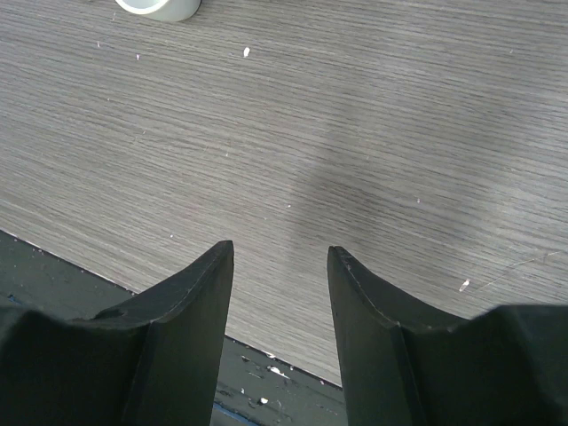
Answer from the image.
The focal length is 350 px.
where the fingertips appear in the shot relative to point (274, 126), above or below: Below
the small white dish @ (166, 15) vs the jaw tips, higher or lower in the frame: Higher
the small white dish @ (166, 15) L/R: Left
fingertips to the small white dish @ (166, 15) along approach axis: 12.6 centimeters
